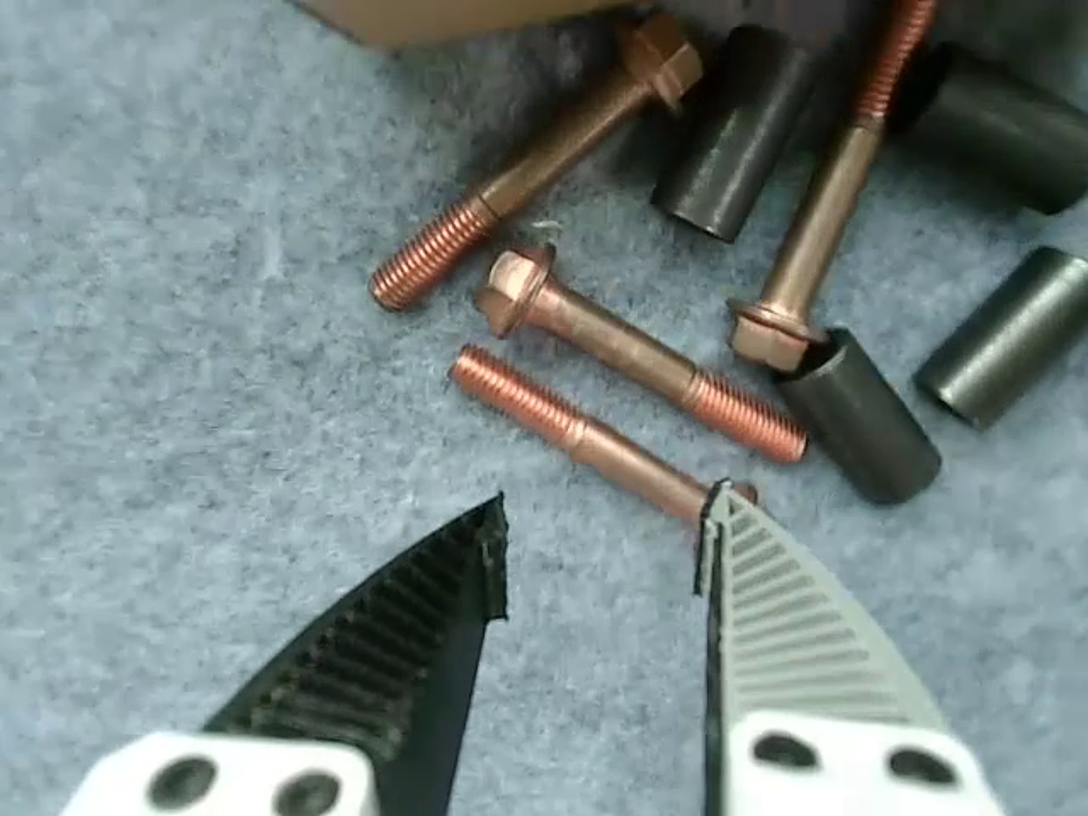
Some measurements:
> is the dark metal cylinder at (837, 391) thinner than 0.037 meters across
Yes.
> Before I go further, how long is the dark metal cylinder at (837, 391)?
0.036 meters.
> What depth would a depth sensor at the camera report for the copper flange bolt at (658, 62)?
0.132 meters.
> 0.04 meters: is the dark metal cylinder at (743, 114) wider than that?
No.
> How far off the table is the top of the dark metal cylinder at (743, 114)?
0.016 meters.
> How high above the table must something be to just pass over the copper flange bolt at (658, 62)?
0.015 meters.
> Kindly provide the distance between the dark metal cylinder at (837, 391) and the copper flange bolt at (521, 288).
0.064 meters.
